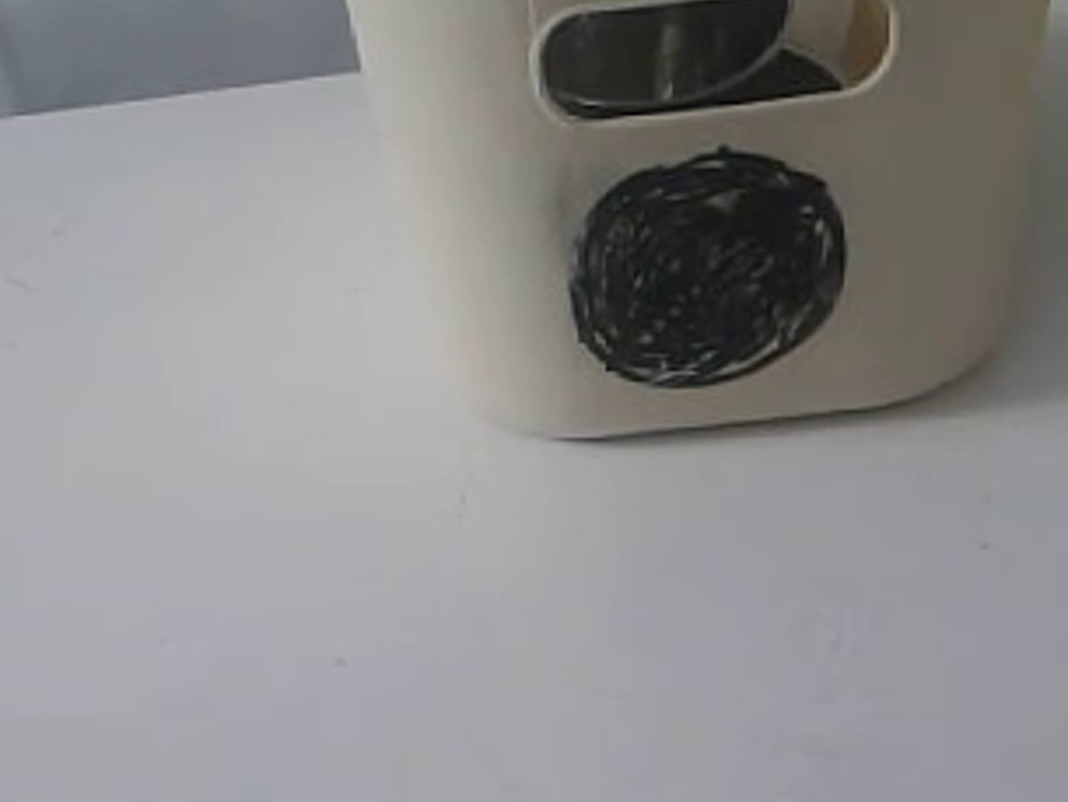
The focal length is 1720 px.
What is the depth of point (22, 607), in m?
0.424
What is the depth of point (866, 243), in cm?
40.9
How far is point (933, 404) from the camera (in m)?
0.454
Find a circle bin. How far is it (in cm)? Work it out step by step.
Position in the image: (740, 257)
Edges: (379, 129), (1027, 129)
Apparent size = 1027 − 379 = 648 px
True size ≈ 15.3 cm
Depth = focal length × true size / apparent size = 1720 × 15.3 / 648 = 40.6 cm
